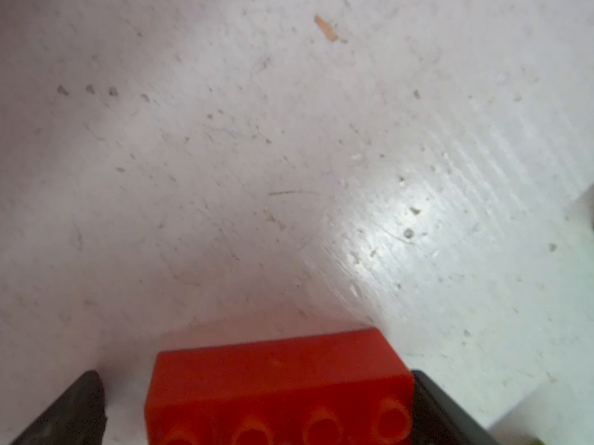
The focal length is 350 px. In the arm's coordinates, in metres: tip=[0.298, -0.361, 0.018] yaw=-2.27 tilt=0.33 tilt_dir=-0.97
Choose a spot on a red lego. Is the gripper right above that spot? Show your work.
Red lego: at (280, 421)
Going straight down, the gripper lands at: (250, 398)
Offset right in the image ≈ 0.005 m
Offset up in the image ≈ 0.005 m (measured parallel to the ground, though from here the point appears below the landing spot)
Image right, in the arm's axes = (cos(yaw), sin(yaw)) = (cos(-2.27), sin(-2.27)) = (-0.644, -0.765)
Image up, in the arm's axes = (-sin(yaw), cos(yaw)) = (0.765, -0.644)
Move = offset right * image right + offset up * image up = 0.005 * (-0.644, -0.765) + 0.005 * (0.765, -0.644) = (0.001, -0.007) m
Goal = tip + move = (0.298, -0.361) + (0.001, -0.007) = (0.299, -0.368) m
Distance to move = sqrt(0.001^2 + (-0.007)^2) = 0.007 m
Lined up (within 0.02 m)? 0.007 < 0.02, so yes
